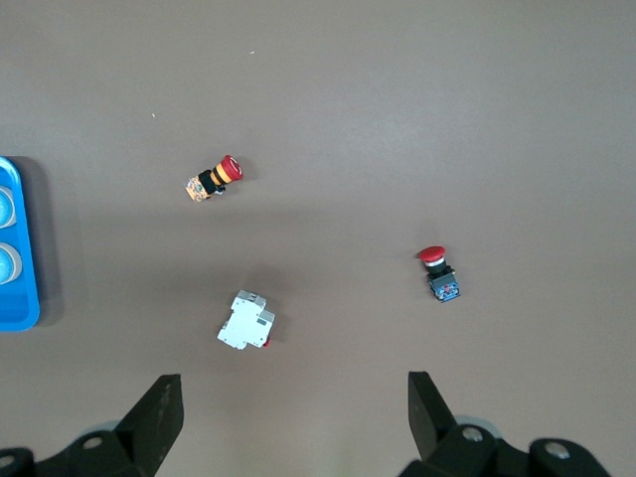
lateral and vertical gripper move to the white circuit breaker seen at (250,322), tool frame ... Left 8.8 centimetres, then down 10.9 centimetres
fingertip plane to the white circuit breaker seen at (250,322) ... 39.7 centimetres
